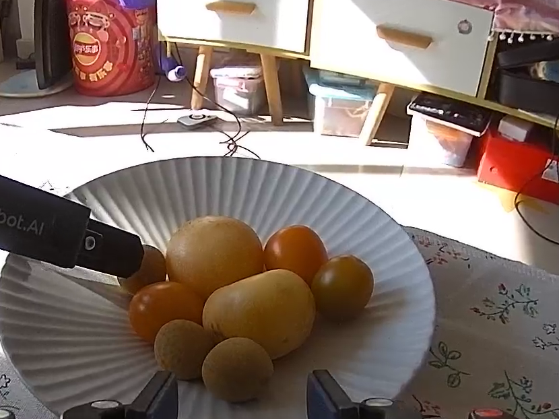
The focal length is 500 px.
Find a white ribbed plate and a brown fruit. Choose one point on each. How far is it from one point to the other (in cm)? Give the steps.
White ribbed plate: at (68, 338), depth ≈ 21.1 cm
Brown fruit: at (213, 253), depth ≈ 23.9 cm
Offset in the image plane ≈ 7.4 cm
Depth offset = 23.9 − 21.1 = 2.8 cm
Straight-line distance = √(offset in the image plane² + depth offset²) = √(7.4² + 2.8²) = 7.9 cm
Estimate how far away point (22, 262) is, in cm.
23.0
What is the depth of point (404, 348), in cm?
20.0
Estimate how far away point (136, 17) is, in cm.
120.7
